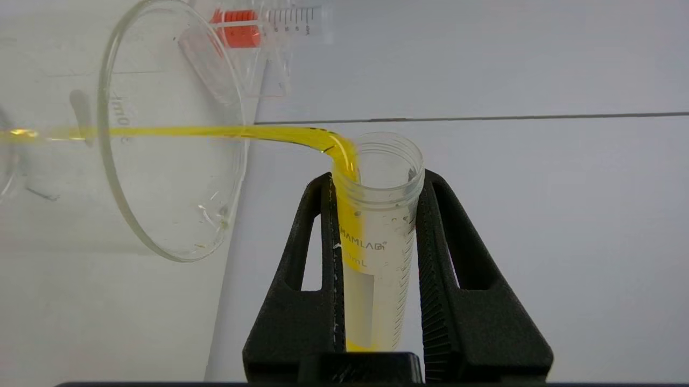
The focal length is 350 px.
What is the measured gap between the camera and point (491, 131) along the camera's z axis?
420mm

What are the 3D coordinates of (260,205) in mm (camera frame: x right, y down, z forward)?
(-101, 9, 409)

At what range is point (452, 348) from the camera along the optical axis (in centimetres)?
6.0

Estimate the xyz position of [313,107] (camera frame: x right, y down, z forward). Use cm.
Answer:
(-4.5, -11.9, 45.9)

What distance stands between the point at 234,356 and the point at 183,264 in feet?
0.383

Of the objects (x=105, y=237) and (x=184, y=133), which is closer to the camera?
(x=105, y=237)

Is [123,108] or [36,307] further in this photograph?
[123,108]

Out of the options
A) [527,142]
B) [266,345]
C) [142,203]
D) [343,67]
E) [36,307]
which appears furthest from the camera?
[343,67]

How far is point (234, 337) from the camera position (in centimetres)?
35.0

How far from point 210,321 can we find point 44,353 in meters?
0.171

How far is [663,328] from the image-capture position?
0.321 m

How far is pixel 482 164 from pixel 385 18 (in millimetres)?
271

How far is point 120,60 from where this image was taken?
217mm

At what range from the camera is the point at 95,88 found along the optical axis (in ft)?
0.648

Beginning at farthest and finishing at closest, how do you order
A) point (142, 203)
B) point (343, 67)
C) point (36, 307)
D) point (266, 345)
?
point (343, 67) → point (142, 203) → point (36, 307) → point (266, 345)

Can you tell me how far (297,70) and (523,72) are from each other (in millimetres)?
299

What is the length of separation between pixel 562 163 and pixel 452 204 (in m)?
0.373

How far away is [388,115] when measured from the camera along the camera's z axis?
0.443m

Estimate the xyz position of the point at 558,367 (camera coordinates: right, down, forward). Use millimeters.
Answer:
(192, 154, 315)

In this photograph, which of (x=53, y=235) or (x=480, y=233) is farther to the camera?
(x=480, y=233)

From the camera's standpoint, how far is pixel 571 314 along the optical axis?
0.332 metres

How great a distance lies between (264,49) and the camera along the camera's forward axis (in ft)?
0.970

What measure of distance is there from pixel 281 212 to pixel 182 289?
142 mm
